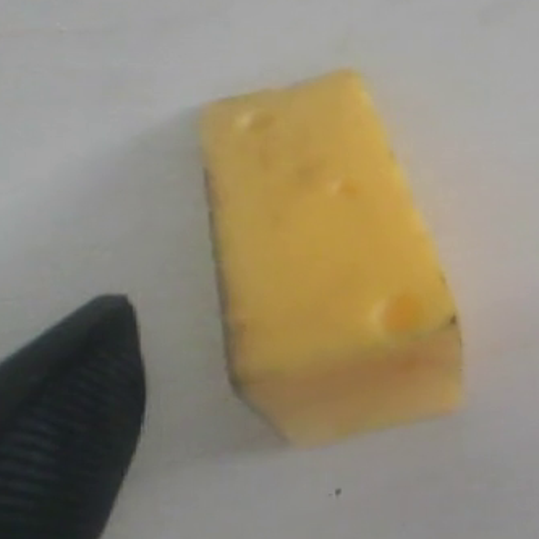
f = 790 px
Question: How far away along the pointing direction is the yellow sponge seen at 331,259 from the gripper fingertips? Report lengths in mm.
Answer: 9 mm

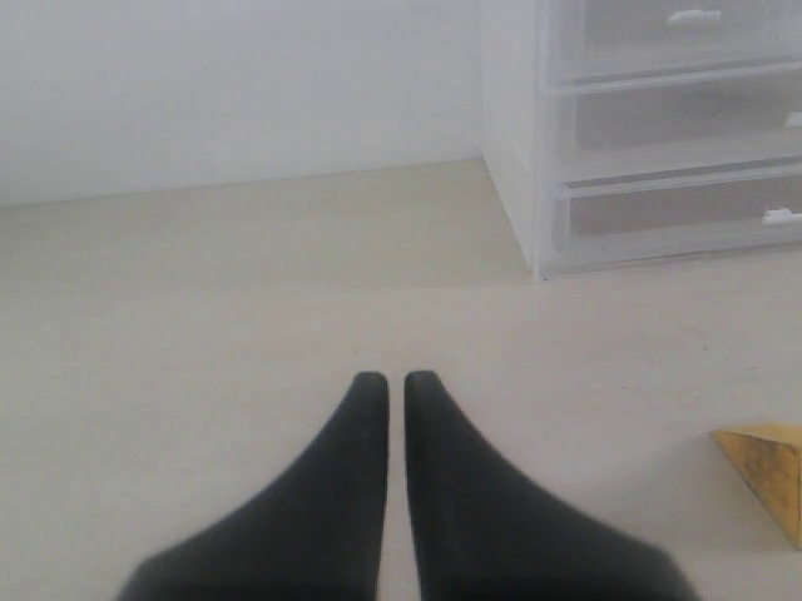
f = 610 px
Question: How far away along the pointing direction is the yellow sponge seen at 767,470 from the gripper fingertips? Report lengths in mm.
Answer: 137 mm

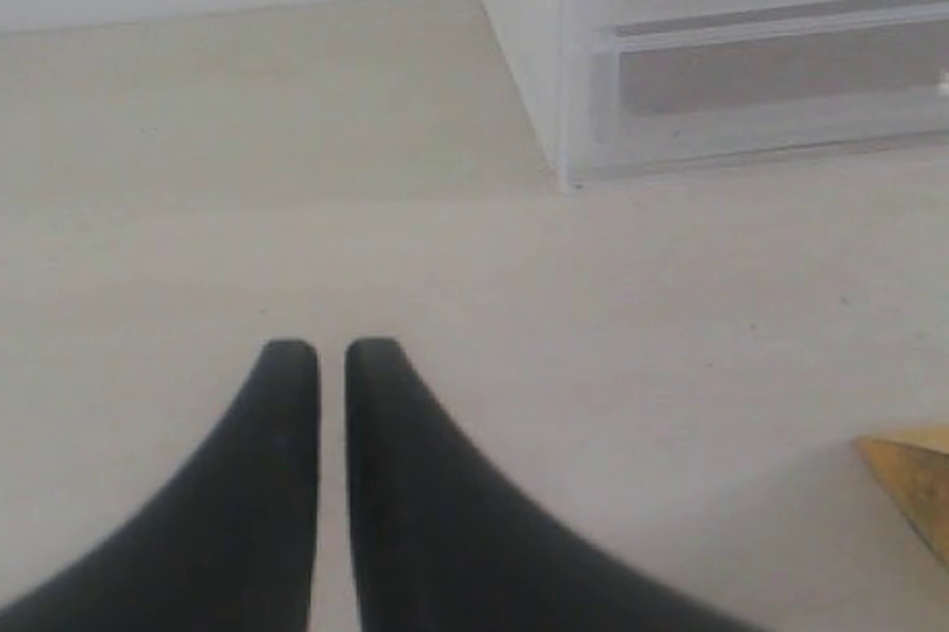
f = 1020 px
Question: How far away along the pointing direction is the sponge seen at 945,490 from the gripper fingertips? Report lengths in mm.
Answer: 138 mm

